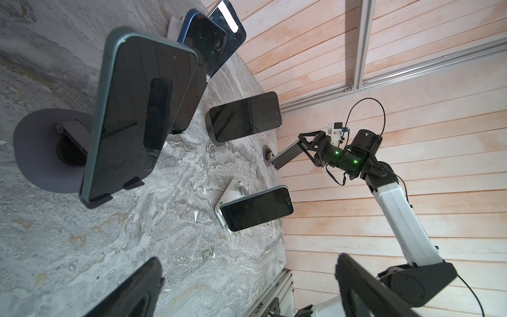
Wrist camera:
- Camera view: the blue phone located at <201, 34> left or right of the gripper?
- left
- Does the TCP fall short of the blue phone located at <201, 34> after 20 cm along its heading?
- no
